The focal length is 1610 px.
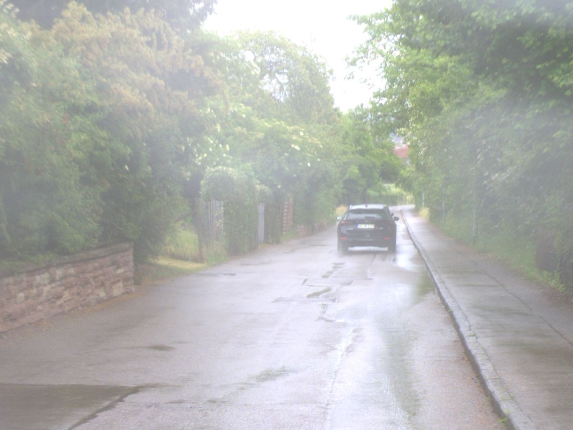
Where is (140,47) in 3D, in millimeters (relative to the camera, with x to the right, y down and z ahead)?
(-2030, -2308, 22410)

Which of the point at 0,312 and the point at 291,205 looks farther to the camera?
the point at 291,205

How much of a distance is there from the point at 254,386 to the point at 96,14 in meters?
9.89

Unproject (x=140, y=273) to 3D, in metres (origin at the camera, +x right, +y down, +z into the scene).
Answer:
(-2.30, 0.91, 25.35)

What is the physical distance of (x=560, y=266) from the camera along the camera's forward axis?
86.1 feet

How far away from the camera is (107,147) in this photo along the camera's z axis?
2156cm

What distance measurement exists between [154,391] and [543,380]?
3.31 meters

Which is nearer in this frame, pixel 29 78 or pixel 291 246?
pixel 29 78

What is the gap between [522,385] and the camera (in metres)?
12.6

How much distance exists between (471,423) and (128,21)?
13.3 m

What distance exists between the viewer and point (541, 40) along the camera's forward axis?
17.5 m

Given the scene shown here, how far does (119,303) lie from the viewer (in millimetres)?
23572

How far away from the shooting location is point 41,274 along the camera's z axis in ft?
62.1

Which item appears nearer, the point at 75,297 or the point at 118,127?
the point at 75,297

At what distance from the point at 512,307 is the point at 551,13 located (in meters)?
5.17

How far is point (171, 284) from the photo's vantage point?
30.1 m

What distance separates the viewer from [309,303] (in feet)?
83.1

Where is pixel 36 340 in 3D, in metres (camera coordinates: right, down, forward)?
(-2.78, 1.38, 17.95)

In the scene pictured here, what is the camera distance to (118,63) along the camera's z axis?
73.9ft

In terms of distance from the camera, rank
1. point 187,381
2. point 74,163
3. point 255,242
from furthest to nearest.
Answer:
point 255,242 → point 74,163 → point 187,381

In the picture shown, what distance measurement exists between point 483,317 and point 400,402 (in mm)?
7358

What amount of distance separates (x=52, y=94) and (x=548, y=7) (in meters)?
5.63

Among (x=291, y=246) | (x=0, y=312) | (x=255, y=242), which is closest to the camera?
(x=0, y=312)
